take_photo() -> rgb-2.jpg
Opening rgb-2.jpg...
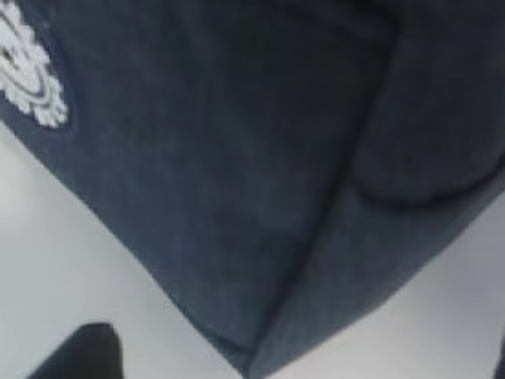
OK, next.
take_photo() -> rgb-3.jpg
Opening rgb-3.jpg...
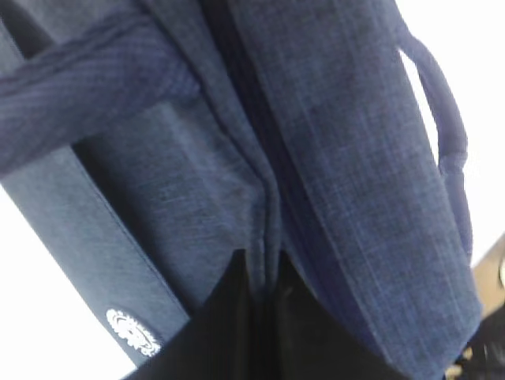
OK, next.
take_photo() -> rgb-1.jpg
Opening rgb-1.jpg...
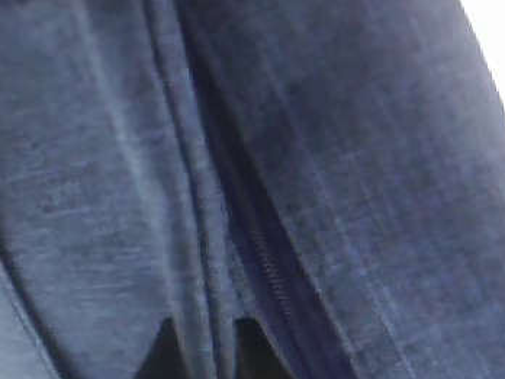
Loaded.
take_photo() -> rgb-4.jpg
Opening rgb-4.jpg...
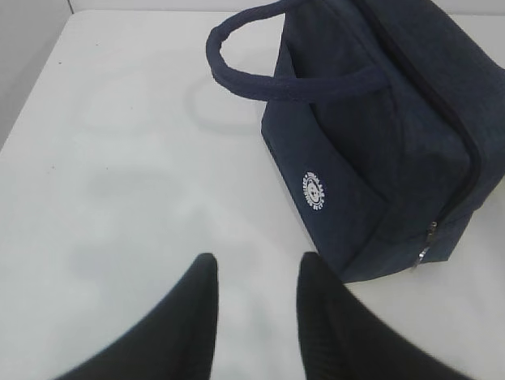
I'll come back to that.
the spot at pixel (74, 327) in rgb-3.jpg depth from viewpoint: 9.5 in
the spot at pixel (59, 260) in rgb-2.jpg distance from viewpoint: 8.6 in
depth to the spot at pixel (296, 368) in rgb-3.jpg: 2.5 in
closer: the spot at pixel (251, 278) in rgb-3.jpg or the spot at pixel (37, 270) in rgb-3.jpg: the spot at pixel (251, 278) in rgb-3.jpg
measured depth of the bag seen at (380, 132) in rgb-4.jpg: 10.5 in
